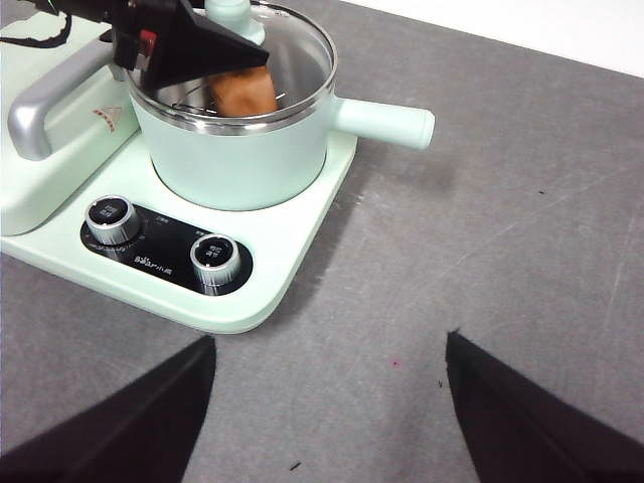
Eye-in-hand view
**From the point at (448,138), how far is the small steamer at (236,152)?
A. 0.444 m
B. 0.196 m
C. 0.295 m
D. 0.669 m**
C. 0.295 m

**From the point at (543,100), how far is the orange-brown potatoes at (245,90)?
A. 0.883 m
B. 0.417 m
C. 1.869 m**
B. 0.417 m

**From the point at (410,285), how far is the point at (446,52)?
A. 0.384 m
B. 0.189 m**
A. 0.384 m

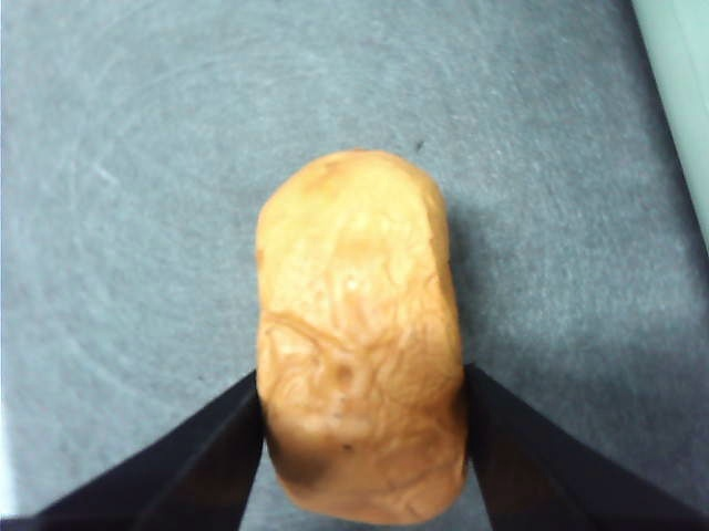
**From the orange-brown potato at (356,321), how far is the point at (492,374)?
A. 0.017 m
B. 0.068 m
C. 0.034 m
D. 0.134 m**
B. 0.068 m

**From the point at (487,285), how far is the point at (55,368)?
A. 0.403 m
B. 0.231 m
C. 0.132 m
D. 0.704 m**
C. 0.132 m

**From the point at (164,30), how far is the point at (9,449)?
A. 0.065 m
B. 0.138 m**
B. 0.138 m

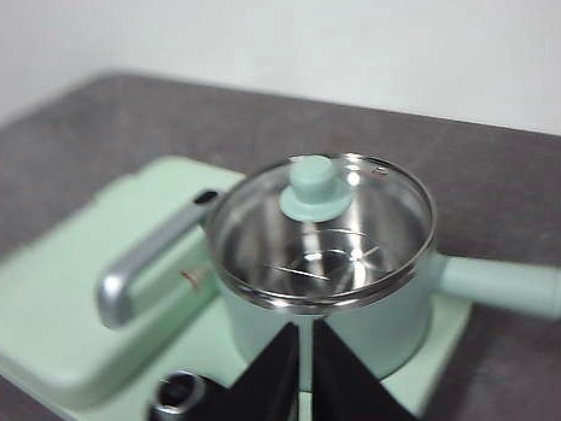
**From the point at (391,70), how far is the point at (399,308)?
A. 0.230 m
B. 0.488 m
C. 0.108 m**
B. 0.488 m

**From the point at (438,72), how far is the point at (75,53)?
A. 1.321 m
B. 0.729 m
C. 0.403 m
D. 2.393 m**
B. 0.729 m

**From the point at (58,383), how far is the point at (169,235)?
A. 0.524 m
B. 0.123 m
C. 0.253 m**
B. 0.123 m

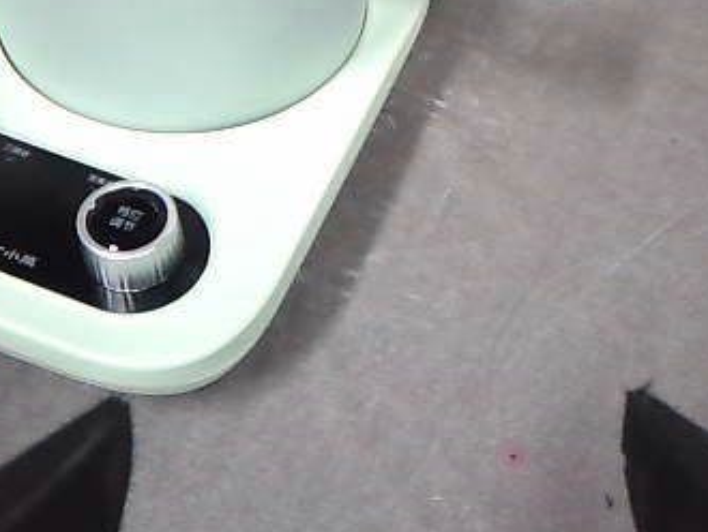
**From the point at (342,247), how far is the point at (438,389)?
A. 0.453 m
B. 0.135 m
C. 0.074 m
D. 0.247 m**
C. 0.074 m

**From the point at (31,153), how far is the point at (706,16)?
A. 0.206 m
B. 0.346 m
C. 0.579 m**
B. 0.346 m

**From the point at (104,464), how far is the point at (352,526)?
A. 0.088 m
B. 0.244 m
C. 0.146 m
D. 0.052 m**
B. 0.244 m

